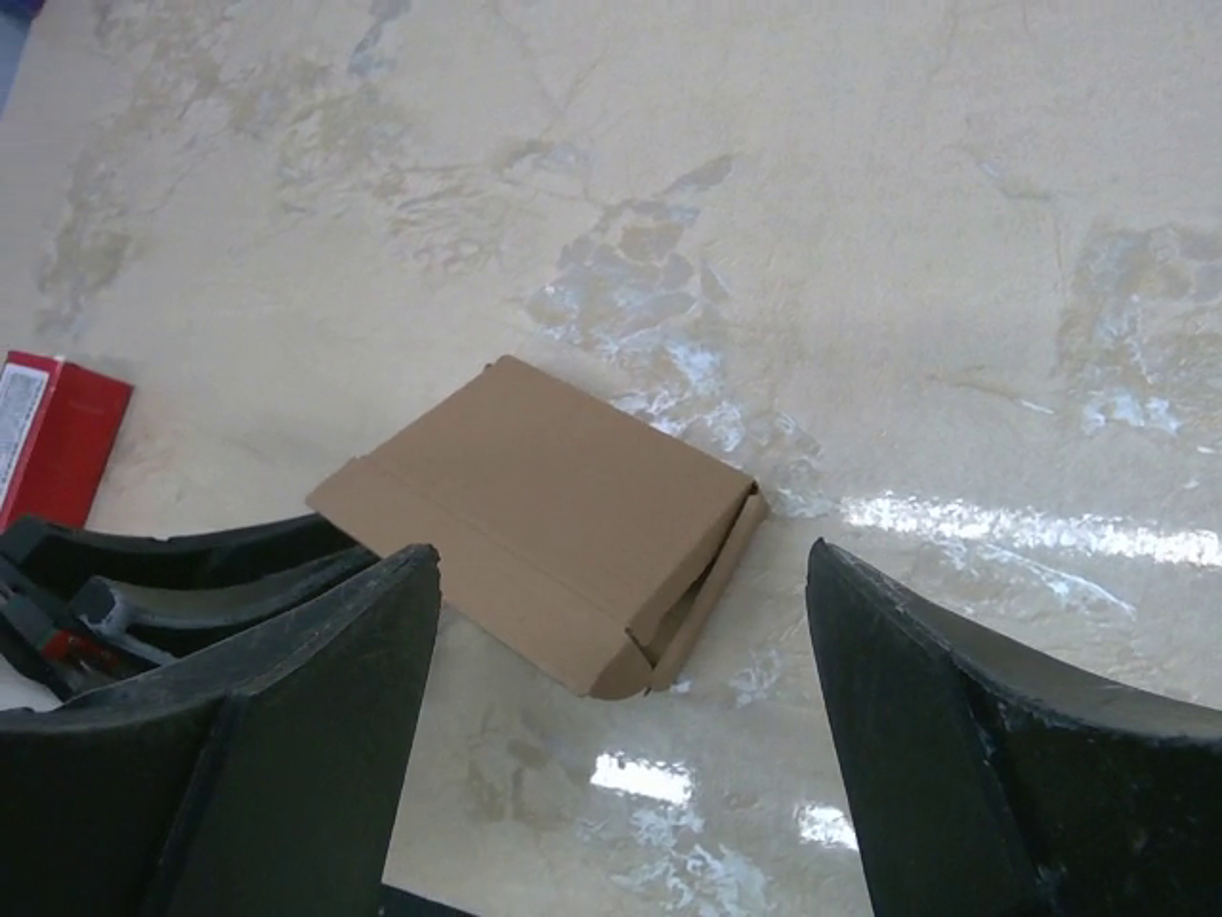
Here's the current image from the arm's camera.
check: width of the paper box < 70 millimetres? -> No
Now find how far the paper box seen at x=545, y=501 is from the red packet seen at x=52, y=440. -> Approx. 321 millimetres
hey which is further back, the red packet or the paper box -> The red packet
